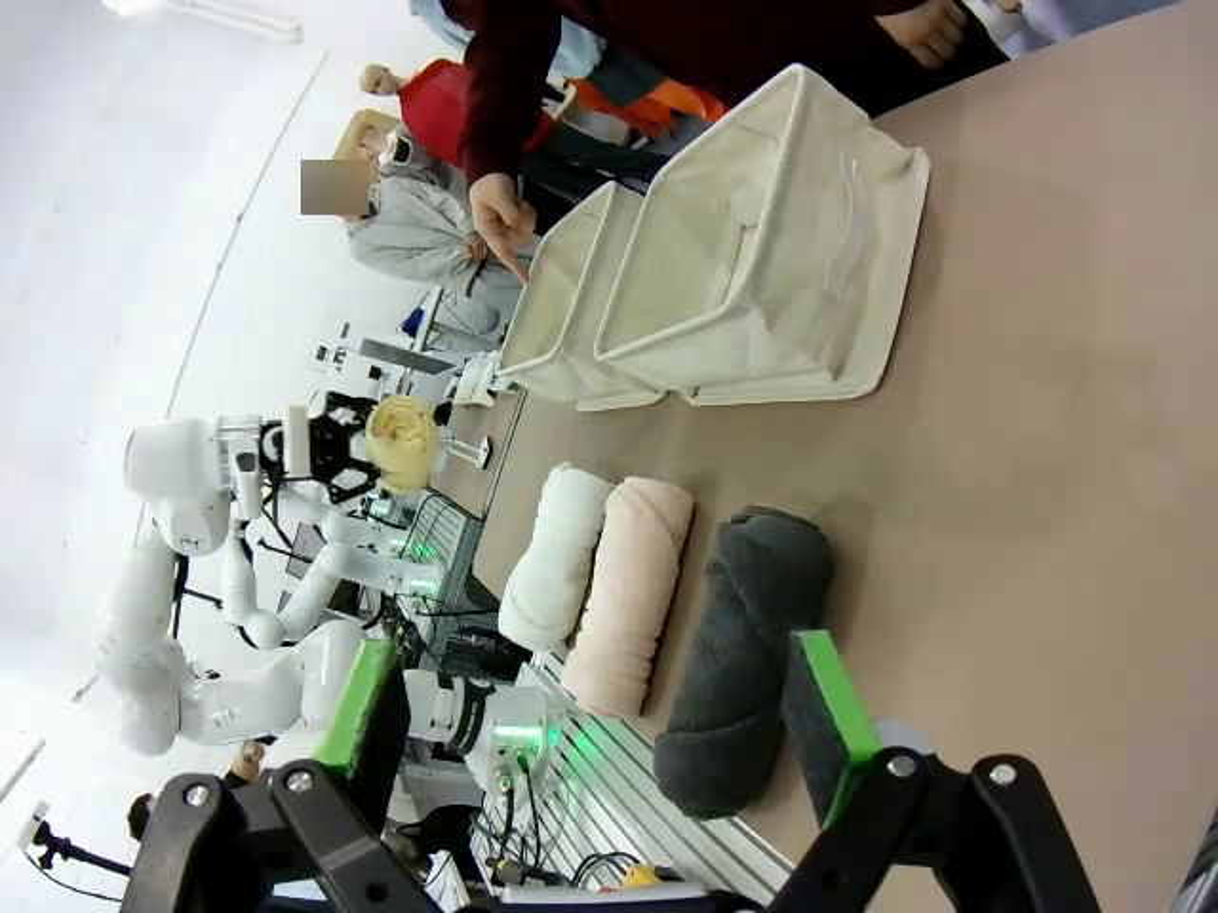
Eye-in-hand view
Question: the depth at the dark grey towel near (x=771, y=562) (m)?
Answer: 0.419m

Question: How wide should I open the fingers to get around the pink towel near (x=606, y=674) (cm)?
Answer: 7.0cm

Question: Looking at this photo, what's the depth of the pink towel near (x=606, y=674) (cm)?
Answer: 58.6cm

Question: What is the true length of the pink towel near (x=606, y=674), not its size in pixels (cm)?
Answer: 21.4cm

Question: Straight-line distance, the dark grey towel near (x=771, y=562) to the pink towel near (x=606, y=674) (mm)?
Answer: 231mm

